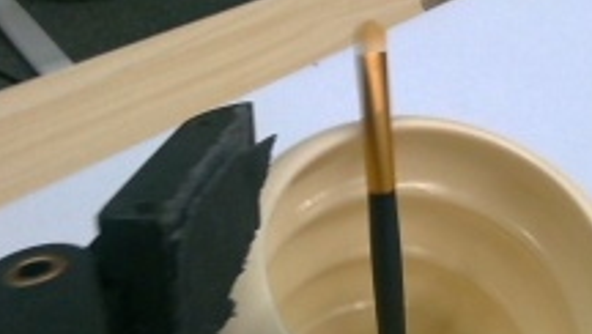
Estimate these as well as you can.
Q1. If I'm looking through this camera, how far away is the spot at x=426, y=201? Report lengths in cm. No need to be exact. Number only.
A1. 17

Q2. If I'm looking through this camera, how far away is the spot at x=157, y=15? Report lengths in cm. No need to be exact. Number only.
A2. 159

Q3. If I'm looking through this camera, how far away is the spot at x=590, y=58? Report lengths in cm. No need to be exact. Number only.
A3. 35

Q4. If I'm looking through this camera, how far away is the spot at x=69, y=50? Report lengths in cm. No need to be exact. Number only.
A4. 148

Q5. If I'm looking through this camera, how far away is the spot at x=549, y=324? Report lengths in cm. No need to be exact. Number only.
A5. 16

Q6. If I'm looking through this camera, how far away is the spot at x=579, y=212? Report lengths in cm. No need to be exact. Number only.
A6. 14

